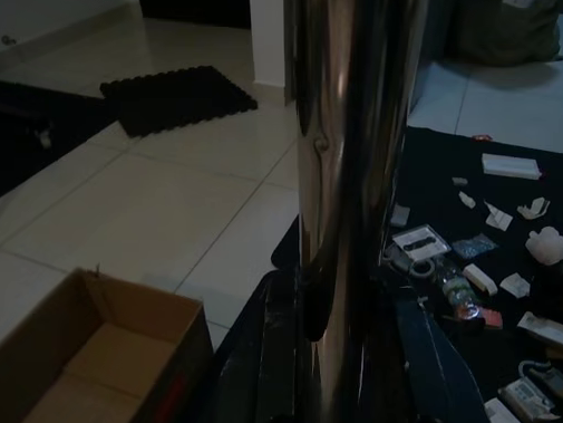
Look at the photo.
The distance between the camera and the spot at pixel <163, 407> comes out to 30in.
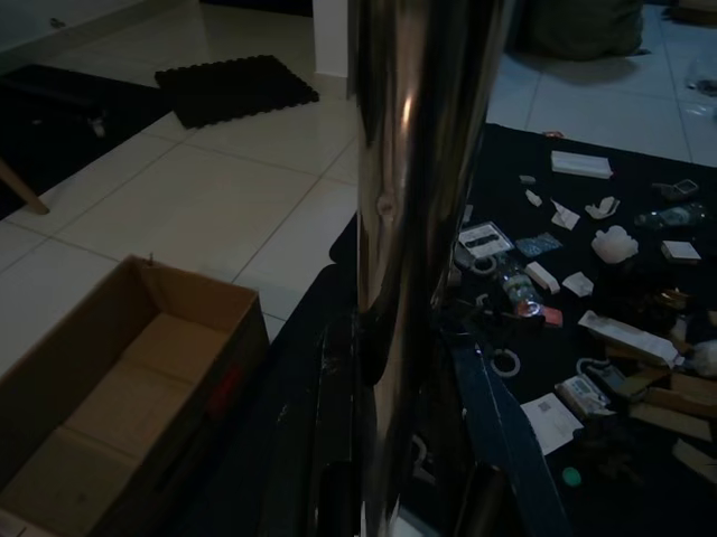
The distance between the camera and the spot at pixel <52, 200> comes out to 49in.
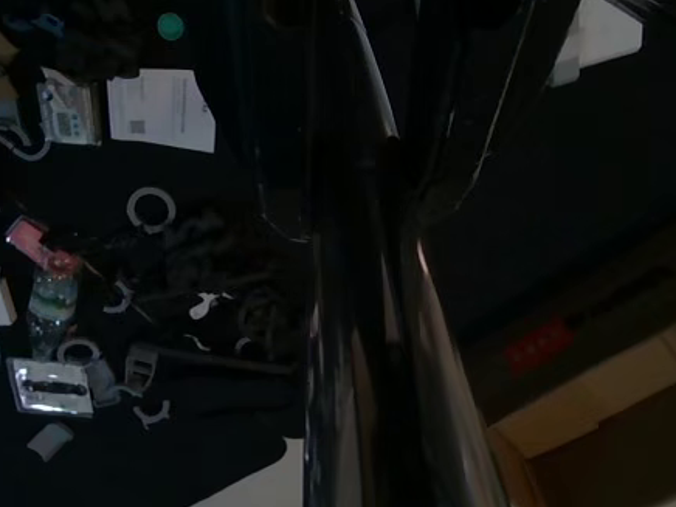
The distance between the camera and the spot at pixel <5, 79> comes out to 28in.
